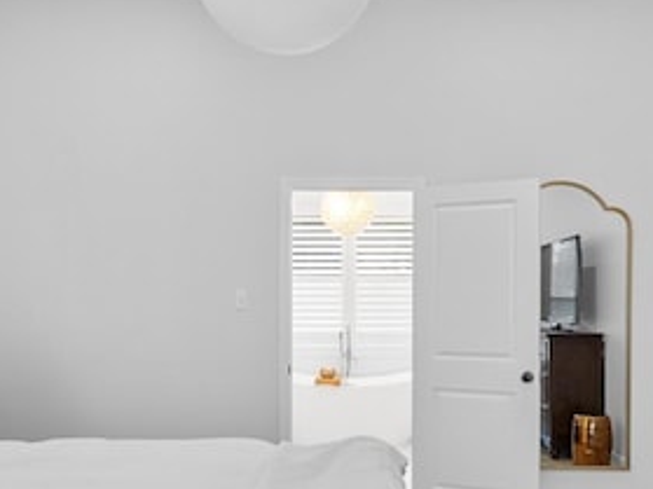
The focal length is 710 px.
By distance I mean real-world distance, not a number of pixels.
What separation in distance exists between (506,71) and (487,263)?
3.62 feet

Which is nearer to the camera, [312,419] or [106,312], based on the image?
[106,312]

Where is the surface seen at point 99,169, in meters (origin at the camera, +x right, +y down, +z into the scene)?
(-1.25, -0.41, 3.97)

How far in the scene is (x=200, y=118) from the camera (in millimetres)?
3992

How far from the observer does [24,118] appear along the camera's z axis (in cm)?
399

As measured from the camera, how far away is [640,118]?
3984 millimetres

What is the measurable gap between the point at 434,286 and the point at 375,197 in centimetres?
241

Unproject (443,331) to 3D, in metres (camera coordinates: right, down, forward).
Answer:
(0.64, 0.48, 3.86)

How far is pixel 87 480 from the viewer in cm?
195

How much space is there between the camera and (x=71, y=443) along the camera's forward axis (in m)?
2.41

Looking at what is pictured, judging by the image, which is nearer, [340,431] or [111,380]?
[111,380]

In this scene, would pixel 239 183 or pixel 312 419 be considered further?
pixel 312 419

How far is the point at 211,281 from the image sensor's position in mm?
3943

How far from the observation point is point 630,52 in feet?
13.1

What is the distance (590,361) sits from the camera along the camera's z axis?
4.15m

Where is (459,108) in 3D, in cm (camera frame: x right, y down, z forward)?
(75, -75, 402)

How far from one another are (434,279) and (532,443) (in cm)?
99

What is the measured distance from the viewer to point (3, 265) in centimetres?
393

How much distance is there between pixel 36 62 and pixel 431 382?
2.81 meters

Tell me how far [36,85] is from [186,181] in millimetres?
983

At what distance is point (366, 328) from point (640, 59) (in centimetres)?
317
